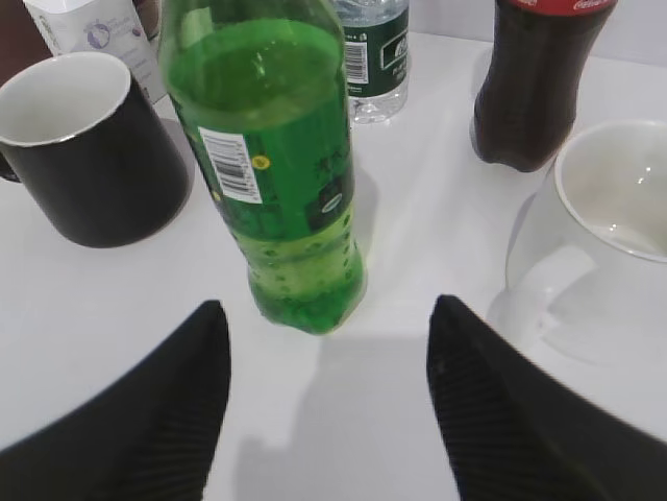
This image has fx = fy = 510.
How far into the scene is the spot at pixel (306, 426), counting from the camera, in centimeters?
23.3

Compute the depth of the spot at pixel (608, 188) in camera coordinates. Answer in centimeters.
25.9

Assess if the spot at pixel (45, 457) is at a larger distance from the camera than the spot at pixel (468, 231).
no

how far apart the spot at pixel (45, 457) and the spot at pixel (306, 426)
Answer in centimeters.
18.1

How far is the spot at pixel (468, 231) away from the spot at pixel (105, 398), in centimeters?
23.8

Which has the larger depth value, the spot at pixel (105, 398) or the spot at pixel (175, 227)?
spot at pixel (175, 227)

